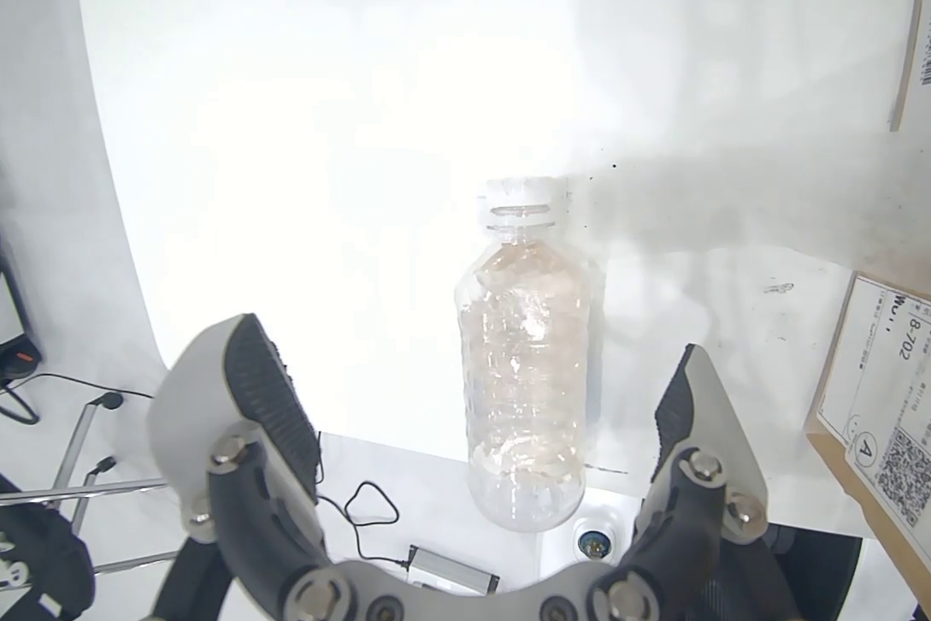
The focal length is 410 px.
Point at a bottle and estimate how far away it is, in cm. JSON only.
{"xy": [523, 300], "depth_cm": 19.1}
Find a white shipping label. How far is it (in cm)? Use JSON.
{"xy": [896, 400], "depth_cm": 16.2}
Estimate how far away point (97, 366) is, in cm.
138.2
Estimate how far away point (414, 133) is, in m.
0.216
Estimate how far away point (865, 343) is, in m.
0.188
